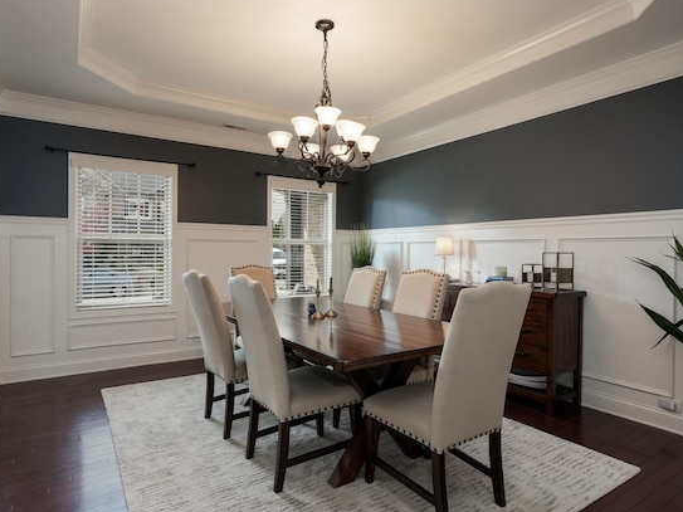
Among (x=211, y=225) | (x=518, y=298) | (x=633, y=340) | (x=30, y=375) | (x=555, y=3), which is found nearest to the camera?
(x=518, y=298)

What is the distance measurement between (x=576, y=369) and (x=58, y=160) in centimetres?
503

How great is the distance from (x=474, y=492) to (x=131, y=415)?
7.88 ft

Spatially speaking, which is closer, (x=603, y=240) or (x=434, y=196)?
(x=603, y=240)

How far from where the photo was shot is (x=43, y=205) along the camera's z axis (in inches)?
153

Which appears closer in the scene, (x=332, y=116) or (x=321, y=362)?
(x=321, y=362)

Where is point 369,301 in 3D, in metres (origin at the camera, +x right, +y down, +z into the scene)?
(0.24, 0.40, 3.62)

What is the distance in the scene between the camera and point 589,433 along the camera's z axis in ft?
9.35

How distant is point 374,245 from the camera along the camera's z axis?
5693 millimetres

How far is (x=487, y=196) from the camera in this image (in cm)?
420

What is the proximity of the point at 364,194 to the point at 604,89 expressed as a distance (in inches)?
128

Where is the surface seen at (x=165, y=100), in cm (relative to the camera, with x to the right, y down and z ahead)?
(-168, -148, 388)

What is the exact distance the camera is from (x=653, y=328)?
119 inches

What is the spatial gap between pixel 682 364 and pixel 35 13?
15.7 feet

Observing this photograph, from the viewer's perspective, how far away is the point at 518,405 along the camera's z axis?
3.37 metres

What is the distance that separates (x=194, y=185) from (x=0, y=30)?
219 cm

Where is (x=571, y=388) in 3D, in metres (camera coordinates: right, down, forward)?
(1.93, 1.11, 3.50)

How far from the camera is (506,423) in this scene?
299 cm

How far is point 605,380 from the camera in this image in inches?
129

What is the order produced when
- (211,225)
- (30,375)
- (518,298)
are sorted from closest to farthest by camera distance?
(518,298) < (30,375) < (211,225)

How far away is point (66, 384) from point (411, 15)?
13.7ft

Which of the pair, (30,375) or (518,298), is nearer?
(518,298)

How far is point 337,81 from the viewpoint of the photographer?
3702 mm
